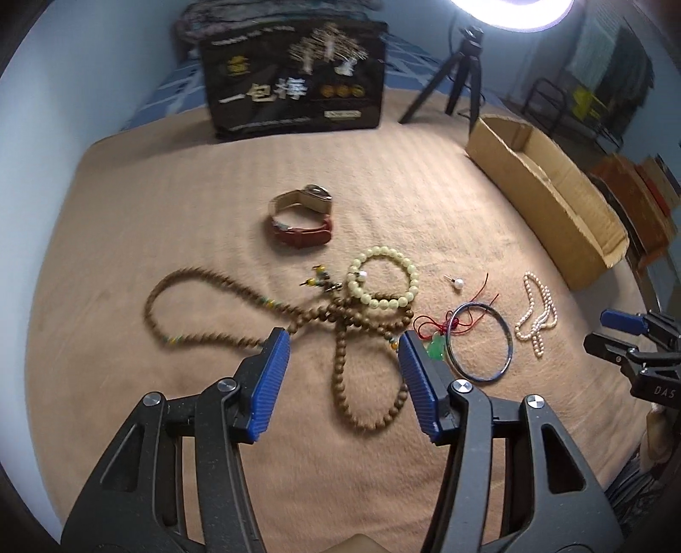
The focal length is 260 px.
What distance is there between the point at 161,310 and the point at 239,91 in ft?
0.90

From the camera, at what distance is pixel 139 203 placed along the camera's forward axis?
24.1cm

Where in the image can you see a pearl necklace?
(536,315)

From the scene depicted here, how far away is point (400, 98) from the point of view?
1.342ft

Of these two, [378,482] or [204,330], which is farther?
[204,330]

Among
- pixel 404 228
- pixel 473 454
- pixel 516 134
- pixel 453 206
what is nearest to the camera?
pixel 473 454

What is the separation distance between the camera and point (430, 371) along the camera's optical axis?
0.08 m

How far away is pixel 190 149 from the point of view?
0.966 ft

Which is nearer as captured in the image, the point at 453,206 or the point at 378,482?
the point at 378,482

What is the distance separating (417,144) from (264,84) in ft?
0.73

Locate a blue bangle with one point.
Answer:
[507, 340]

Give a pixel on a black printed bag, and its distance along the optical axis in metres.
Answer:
(294,85), 0.276 metres

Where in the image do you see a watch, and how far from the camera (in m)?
(303, 217), 0.245 m

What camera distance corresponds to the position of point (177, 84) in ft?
1.64

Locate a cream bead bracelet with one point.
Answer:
(414,277)

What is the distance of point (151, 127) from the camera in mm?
325

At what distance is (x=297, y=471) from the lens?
0.456ft

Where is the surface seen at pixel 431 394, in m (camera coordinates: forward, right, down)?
(0.073, 0.029, 0.040)

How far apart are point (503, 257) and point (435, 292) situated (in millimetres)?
100

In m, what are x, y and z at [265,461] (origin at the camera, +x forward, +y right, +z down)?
(0.140, -0.052, 0.134)

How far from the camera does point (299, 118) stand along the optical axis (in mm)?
310

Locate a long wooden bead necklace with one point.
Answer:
(341, 362)

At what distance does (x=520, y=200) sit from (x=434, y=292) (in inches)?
7.35
